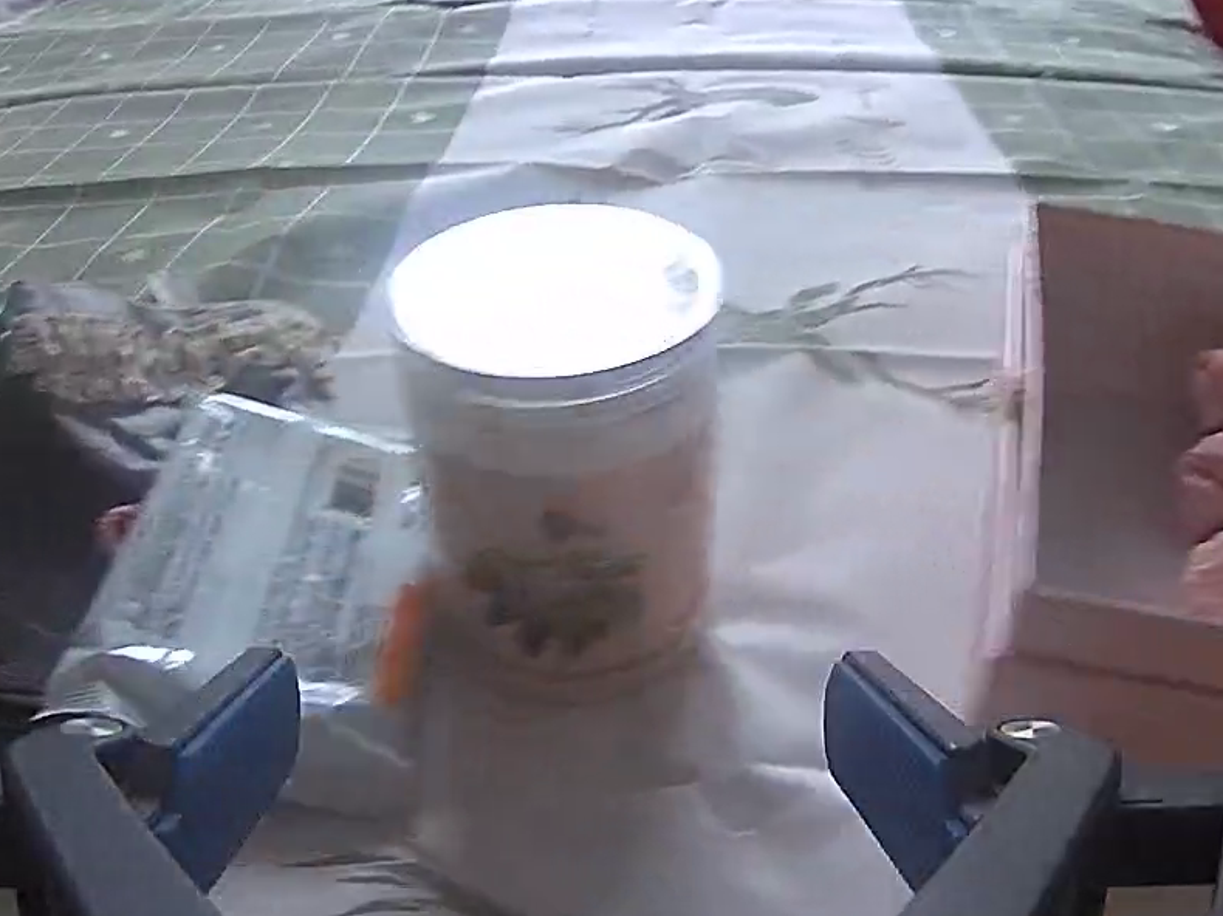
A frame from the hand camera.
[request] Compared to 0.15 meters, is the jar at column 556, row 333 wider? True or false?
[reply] False.
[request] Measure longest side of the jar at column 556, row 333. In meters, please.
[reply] 0.121 meters.
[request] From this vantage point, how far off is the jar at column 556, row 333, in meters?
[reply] 0.246 meters.
